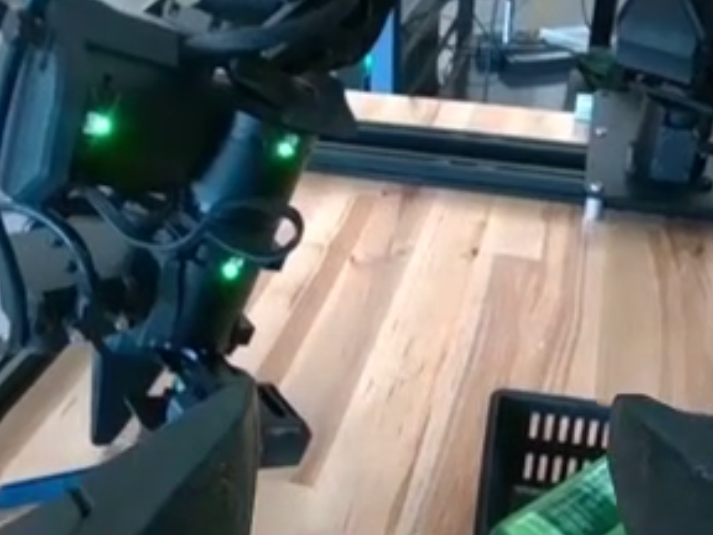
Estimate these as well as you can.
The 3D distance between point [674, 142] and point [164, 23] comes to 43.3 cm.
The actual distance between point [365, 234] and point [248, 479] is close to 51.9 cm.
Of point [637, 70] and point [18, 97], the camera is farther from point [637, 70].
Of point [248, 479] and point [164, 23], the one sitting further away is point [164, 23].
